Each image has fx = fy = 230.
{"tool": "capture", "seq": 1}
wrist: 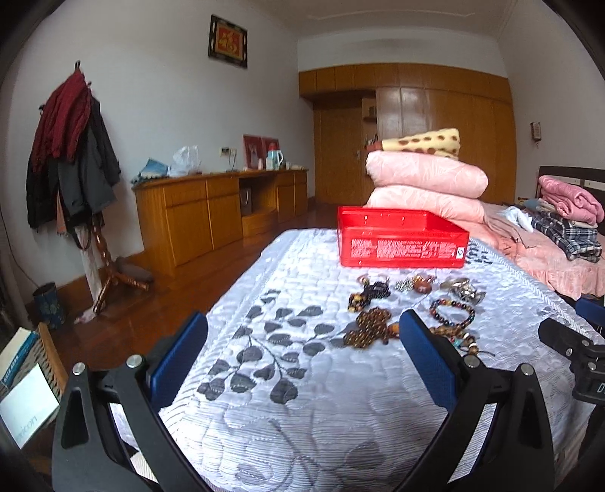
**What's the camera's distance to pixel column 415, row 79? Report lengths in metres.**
About 2.59 m.

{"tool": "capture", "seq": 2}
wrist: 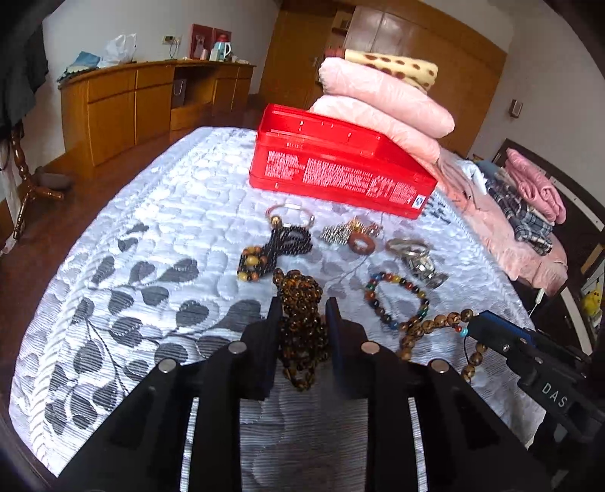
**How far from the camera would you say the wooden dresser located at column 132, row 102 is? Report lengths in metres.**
About 0.97 m.

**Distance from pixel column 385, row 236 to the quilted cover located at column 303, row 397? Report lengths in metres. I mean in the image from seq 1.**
About 0.29 m.

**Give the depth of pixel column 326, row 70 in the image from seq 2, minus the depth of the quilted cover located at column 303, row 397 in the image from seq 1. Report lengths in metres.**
0.64 m.

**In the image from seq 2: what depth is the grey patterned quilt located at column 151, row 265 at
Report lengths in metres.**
About 0.15 m.

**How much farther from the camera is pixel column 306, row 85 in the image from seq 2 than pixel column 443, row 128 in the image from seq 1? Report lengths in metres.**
0.51 m.

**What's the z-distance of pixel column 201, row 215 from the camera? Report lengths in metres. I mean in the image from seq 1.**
About 1.62 m.

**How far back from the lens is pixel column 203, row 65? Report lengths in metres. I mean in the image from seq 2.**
About 1.39 m.

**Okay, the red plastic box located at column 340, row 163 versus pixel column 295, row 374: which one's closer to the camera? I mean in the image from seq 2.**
Pixel column 295, row 374.

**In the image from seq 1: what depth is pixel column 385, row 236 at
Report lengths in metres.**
About 0.37 m.

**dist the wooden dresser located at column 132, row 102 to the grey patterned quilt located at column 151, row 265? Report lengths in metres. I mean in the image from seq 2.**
About 1.60 m.

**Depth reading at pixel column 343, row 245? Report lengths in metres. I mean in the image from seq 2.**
About 0.23 m.

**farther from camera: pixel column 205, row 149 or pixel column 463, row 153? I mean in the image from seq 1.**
Pixel column 463, row 153.

